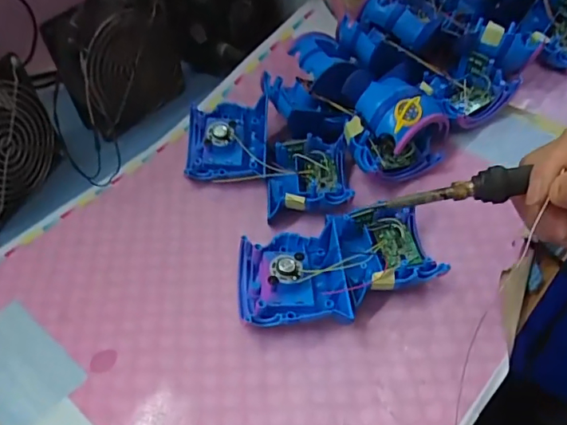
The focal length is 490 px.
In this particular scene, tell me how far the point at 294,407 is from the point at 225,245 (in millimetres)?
164

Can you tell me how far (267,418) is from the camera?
341mm

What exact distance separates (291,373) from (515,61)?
1.278 feet

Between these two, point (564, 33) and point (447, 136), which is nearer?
point (447, 136)

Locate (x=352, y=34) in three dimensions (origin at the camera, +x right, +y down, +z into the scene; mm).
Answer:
(72, -179, 523)

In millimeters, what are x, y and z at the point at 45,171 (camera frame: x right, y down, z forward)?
(-236, -38, 497)

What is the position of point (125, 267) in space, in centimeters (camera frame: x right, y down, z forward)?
(-14.0, 5.1, 43.4)

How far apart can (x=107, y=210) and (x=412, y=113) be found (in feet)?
0.98

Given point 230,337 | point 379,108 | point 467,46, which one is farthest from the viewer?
point 467,46

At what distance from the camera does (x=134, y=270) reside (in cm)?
43.0

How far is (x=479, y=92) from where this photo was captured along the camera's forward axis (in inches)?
19.97

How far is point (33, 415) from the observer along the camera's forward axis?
34.7cm

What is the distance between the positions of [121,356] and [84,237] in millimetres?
131

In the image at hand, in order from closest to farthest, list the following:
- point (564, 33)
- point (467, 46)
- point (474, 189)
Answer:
point (474, 189) < point (467, 46) < point (564, 33)

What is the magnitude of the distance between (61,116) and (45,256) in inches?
6.34

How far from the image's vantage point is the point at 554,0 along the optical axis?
21.83 inches

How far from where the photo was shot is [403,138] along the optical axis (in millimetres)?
442

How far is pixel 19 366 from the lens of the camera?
374 mm

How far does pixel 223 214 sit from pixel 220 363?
15.3 centimetres

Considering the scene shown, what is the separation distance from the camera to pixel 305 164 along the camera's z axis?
476 millimetres

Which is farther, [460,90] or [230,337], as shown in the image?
[460,90]

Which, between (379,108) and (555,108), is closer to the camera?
(379,108)

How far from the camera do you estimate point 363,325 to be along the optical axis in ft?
1.27
